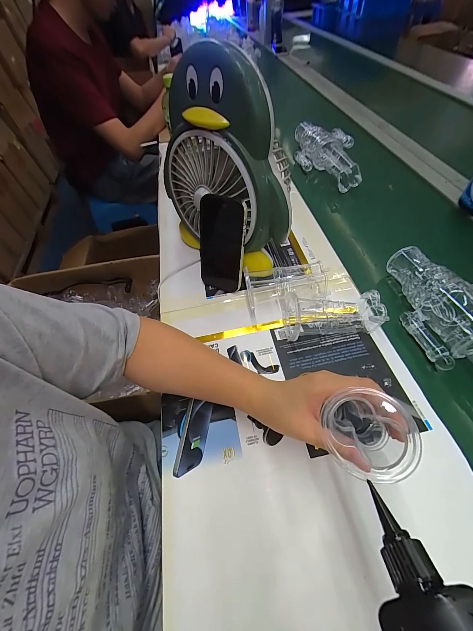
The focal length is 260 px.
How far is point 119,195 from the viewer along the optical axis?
117.9 cm

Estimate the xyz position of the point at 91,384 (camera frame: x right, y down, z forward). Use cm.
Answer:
(-17.1, 8.1, 31.0)

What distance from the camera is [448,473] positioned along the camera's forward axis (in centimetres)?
29.0

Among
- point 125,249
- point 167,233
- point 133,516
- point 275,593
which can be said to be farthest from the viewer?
point 125,249

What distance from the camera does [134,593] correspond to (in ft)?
0.906

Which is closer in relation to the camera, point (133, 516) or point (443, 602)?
point (443, 602)

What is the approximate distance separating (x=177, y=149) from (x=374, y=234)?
0.793 m

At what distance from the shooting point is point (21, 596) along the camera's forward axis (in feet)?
0.594

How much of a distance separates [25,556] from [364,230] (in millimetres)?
1071

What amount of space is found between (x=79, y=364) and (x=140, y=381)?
0.086 meters

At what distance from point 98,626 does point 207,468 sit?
14.5cm

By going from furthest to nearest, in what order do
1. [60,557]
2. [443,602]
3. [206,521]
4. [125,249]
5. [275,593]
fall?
[125,249] → [206,521] → [275,593] → [60,557] → [443,602]

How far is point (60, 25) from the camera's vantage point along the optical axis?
33.07 inches

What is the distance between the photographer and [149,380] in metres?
0.339

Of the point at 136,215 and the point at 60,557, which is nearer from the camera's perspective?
the point at 60,557

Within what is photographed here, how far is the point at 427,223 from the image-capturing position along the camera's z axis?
2.769 ft

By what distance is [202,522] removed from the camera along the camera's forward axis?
28.4 cm

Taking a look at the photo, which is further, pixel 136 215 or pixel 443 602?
pixel 136 215

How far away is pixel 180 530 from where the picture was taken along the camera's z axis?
282mm

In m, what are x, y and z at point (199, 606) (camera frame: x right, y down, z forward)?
(-0.035, 0.273, 0.248)

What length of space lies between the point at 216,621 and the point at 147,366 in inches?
9.88

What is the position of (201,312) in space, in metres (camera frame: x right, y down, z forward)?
(-0.059, -0.005, 0.445)

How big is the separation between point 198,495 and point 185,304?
0.909ft
